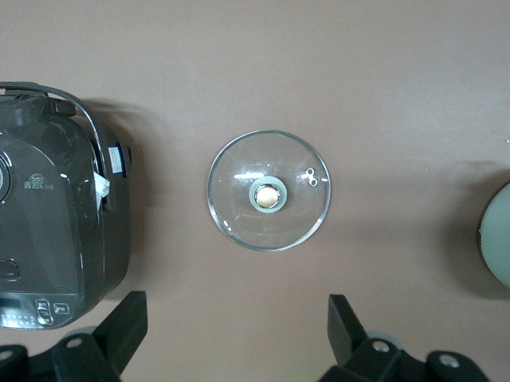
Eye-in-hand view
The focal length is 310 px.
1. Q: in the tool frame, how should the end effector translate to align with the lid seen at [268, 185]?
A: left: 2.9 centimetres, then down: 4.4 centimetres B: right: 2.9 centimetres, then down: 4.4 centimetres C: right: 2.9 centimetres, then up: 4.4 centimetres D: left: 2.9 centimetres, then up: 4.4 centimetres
C: right: 2.9 centimetres, then up: 4.4 centimetres
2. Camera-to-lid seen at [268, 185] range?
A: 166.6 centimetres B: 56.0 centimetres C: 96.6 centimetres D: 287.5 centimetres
B: 56.0 centimetres
